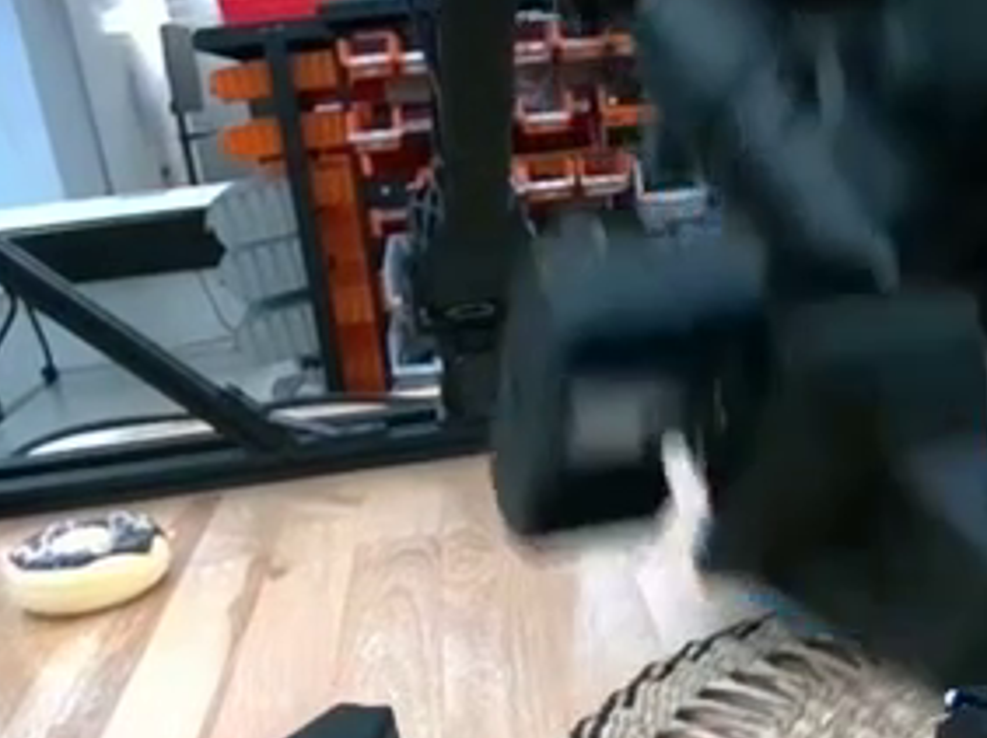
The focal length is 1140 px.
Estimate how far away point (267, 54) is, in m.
2.441
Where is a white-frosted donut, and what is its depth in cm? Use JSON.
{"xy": [89, 561], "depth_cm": 57.9}
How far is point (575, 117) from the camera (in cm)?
223.0
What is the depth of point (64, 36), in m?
4.605
